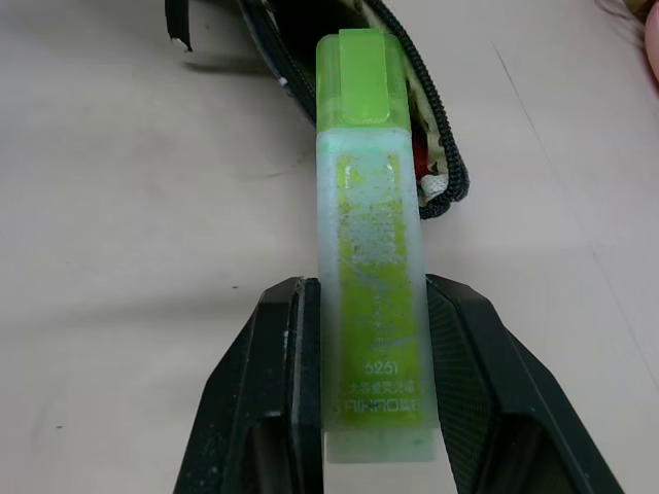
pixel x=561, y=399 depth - 6cm
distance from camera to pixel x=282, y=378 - 6cm
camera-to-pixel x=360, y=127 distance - 10cm
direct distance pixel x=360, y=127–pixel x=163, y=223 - 11cm
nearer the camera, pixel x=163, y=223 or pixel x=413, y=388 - pixel x=413, y=388
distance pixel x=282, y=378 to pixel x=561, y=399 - 4cm
